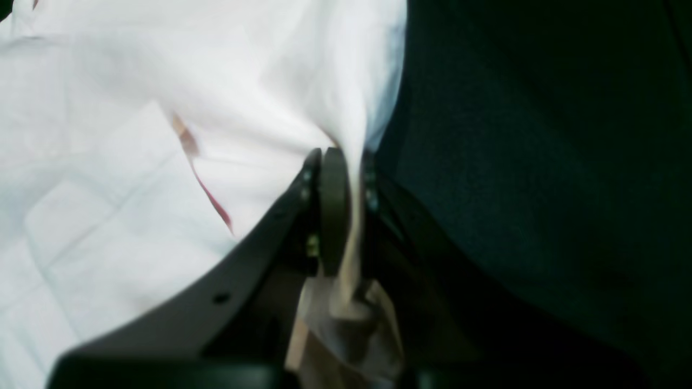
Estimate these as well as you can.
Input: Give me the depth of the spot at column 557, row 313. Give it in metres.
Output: Roughly 0.132 m from the viewpoint.
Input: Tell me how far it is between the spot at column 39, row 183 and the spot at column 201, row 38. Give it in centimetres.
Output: Looks like 11.8 cm.
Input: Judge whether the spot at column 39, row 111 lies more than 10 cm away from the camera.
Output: yes
